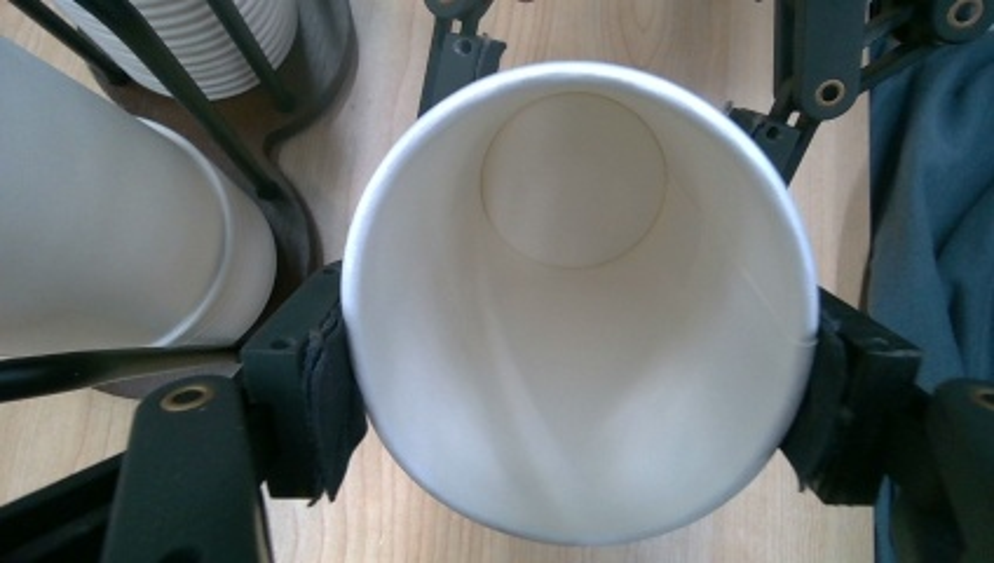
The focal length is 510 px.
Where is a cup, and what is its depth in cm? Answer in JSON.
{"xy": [582, 299], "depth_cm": 12.3}
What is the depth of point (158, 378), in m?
0.19
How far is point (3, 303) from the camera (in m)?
0.09
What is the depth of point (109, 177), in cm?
10.6
